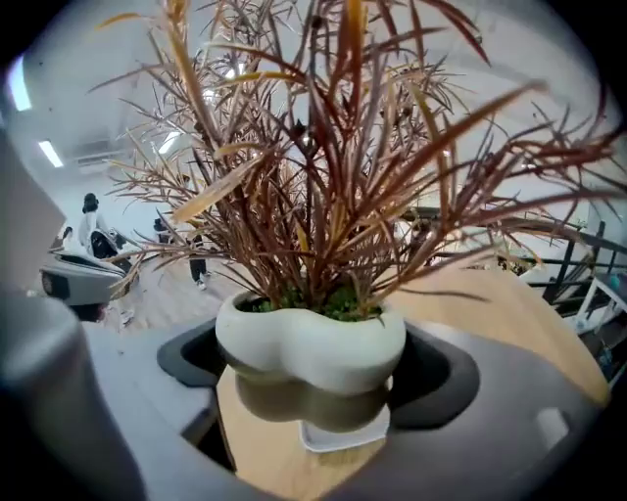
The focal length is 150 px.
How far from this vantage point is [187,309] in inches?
58.53
